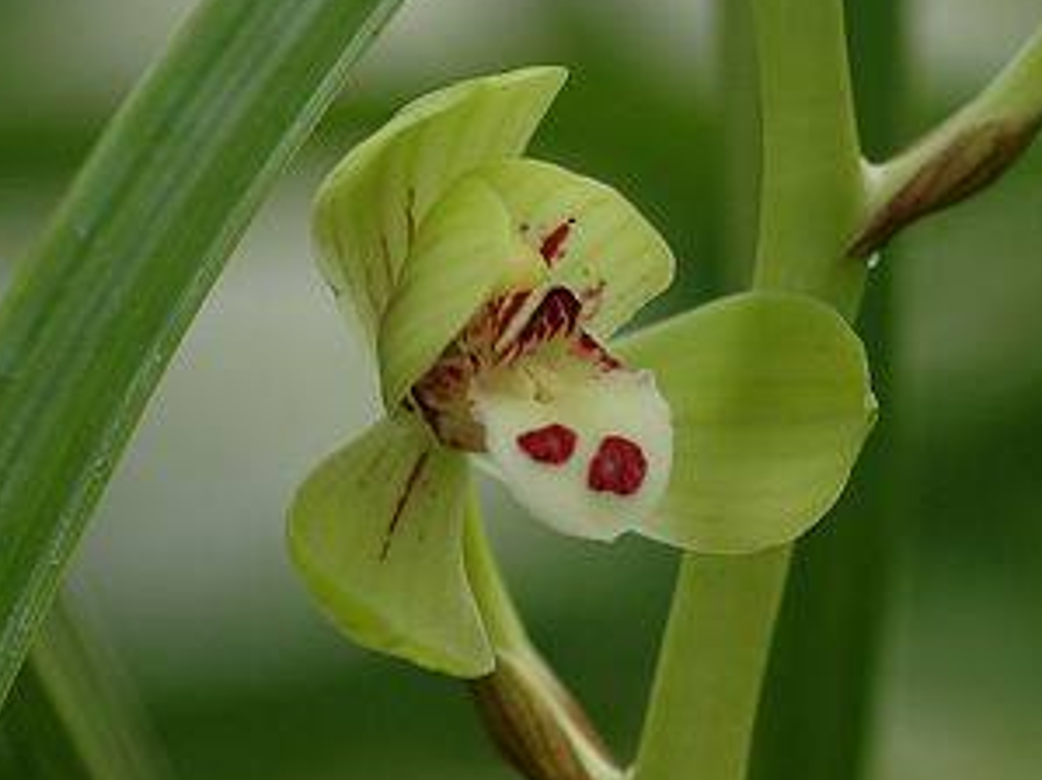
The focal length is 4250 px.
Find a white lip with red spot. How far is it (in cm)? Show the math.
Position in the image: (559, 419)
Edge pixels: (493, 308), (646, 517)
Apparent size = √((646 - 493)² + (517 - 308)²) = 259 px
Real size ≈ 1.5 cm
Distance = focal length · real size / apparent size = 4250 · 1.5 / 259 = 24.6 cm
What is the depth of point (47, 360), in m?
0.236
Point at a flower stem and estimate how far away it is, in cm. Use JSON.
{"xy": [1022, 81], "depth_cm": 25.0}
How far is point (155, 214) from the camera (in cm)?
23.7
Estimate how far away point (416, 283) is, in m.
0.240
